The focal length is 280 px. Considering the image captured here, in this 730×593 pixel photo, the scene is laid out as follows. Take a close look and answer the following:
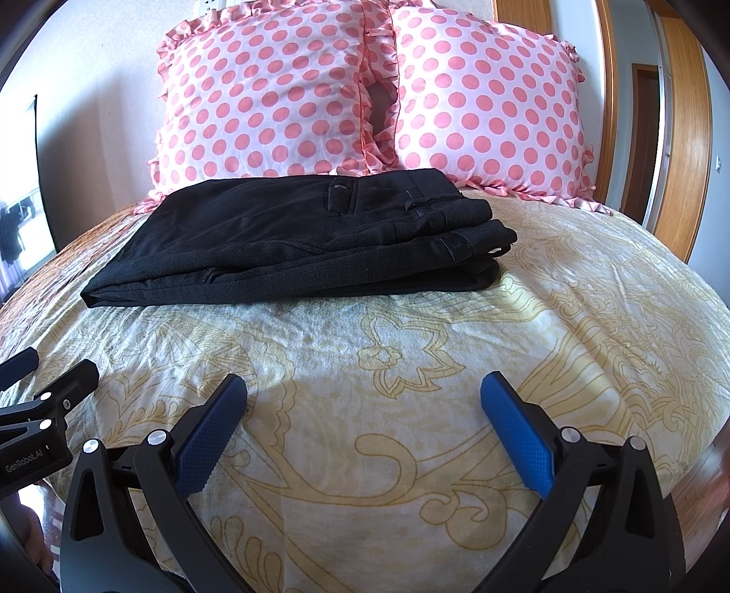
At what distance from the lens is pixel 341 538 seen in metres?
0.064

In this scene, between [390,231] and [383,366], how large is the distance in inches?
3.00

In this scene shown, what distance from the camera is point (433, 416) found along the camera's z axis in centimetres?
10.3

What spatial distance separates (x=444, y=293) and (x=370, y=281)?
5.3 centimetres

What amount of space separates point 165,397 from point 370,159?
1.345 ft

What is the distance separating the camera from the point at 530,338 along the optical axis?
0.437 ft

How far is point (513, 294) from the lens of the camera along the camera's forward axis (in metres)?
0.164

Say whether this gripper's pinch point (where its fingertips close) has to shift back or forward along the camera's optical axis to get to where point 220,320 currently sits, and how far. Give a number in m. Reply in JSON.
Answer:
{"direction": "forward", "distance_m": 0.021}

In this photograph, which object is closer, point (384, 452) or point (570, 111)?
point (384, 452)

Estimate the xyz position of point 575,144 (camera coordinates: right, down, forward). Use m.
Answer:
(0.384, -0.280, 0.345)

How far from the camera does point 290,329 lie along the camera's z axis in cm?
14.5

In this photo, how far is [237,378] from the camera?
102 mm

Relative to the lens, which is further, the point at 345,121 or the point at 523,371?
the point at 345,121

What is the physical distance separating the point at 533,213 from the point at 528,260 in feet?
0.547

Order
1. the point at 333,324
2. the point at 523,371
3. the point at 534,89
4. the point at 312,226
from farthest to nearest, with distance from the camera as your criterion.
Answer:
1. the point at 534,89
2. the point at 312,226
3. the point at 333,324
4. the point at 523,371

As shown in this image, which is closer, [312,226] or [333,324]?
[333,324]

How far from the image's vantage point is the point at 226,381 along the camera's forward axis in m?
0.098

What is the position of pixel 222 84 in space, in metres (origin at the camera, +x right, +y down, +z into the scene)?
(-0.244, -0.368, 0.333)

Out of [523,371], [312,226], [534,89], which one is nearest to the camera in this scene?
[523,371]

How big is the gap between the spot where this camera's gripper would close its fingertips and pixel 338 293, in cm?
5.5

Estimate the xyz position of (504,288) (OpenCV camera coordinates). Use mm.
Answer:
(94, -6, 173)

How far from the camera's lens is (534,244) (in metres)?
0.233

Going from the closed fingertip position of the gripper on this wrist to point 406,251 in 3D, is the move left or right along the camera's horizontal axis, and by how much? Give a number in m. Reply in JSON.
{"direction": "right", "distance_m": 0.021}

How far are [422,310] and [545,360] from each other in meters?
0.075

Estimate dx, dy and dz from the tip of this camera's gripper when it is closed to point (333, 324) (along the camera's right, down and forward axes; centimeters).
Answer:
(-1.8, -2.2, 1.9)

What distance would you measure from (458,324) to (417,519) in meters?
0.104

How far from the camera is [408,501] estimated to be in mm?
75
